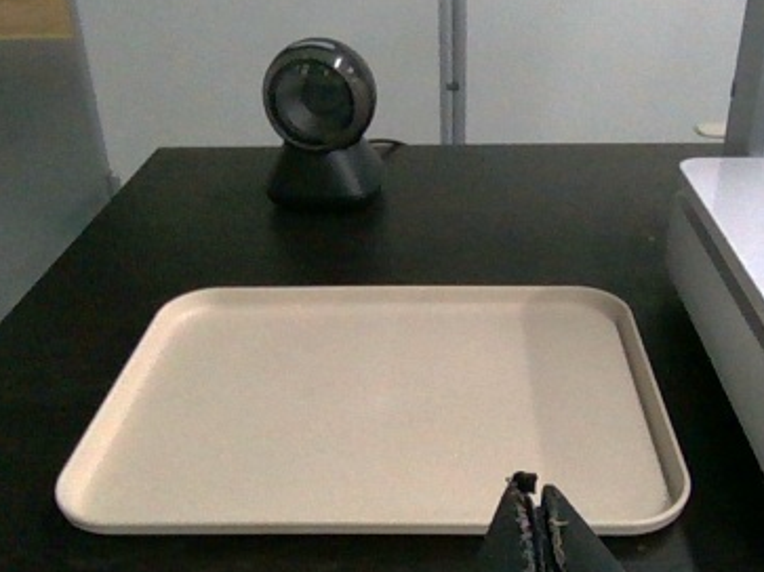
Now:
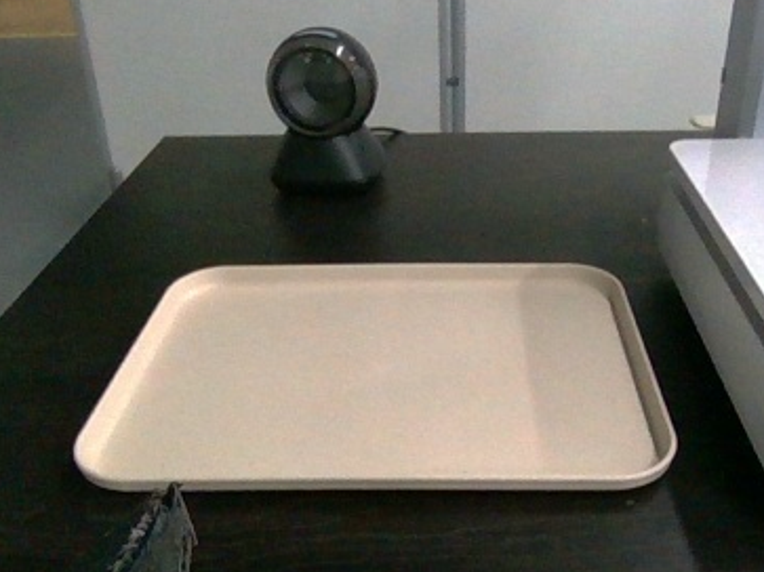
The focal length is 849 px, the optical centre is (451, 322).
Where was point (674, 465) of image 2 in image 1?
[688, 508]
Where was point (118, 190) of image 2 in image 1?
[111, 203]
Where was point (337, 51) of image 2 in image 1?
[335, 63]
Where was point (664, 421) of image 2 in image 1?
[676, 460]
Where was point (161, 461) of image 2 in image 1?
[147, 502]
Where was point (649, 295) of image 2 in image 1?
[658, 320]
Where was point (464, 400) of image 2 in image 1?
[466, 434]
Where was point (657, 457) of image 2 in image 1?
[670, 499]
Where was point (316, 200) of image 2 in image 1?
[313, 216]
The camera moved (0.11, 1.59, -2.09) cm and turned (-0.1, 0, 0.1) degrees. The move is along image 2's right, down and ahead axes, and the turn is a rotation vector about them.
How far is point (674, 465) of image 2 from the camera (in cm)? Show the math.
In image 1: (688, 508)
Lens distortion: small
With the camera's turn undone = (688, 508) rotated by (0.1, 0, -0.1) degrees = (688, 506)
Parallax in y = 506 - 465 = 41 px
Pixels from centre = 506 - 322 = 184 px
Depth = (focal length * move down - pixels from centre * move ahead) / parallax = (849 * 1.59 - 184 * (-2.09)) / 41 = (1349.91 - (-384.56)) / 41 = 1734.47 / 41 = 42.3 cm
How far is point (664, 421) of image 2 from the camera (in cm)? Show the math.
In image 1: (676, 460)
Lens distortion: small
With the camera's turn undone = (676, 460) rotated by (0.1, 0, -0.1) degrees = (676, 458)
Parallax in y = 458 - 421 = 37 px
Pixels from centre = 458 - 322 = 136 px
Depth = (focal length * move down - pixels from centre * move ahead) / parallax = (849 * 1.59 - 136 * (-2.09)) / 37 = (1349.91 - (-284.24)) / 37 = 1634.15 / 37 = 44.2 cm
